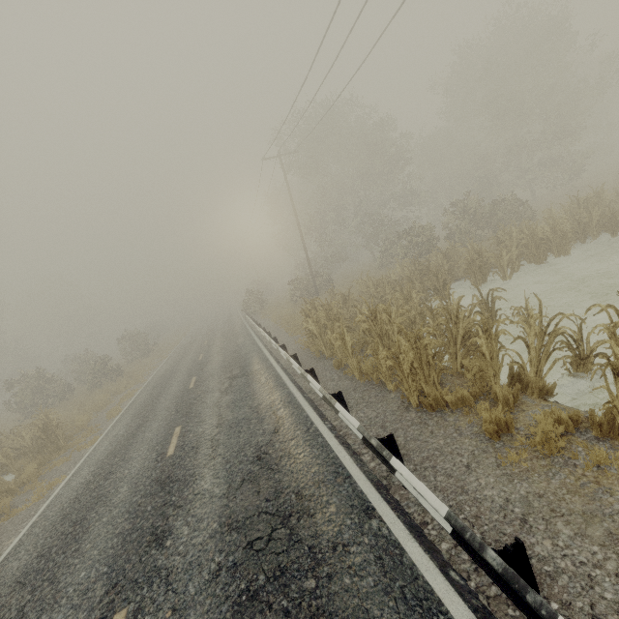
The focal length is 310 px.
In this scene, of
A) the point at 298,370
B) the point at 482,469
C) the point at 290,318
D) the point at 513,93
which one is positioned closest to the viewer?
the point at 482,469

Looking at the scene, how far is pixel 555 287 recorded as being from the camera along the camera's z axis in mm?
11125

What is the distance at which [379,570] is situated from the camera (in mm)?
3443

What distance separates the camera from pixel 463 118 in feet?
107

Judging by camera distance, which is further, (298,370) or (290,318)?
(290,318)

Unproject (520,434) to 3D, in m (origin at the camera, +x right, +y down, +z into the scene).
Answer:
(3.22, 1.91, 4.72)

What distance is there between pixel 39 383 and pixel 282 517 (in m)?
27.5

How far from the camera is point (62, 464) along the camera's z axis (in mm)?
11391

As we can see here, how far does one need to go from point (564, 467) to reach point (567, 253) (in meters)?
12.3

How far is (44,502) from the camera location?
8812 mm

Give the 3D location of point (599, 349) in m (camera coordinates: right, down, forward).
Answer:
(6.73, 0.93, 7.20)

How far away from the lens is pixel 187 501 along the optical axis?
5.84 metres

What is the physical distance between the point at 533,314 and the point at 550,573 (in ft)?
13.4

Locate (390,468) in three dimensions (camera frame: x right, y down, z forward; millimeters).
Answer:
(1059, 2086, 4059)

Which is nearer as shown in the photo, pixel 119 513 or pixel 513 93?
pixel 119 513

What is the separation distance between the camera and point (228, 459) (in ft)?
22.1

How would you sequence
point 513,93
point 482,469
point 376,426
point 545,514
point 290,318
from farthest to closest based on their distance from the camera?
point 513,93, point 290,318, point 376,426, point 482,469, point 545,514

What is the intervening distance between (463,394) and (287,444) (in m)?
3.65

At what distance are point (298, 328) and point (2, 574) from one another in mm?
13580

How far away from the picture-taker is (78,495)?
26.1ft

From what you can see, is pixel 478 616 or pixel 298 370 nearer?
pixel 478 616
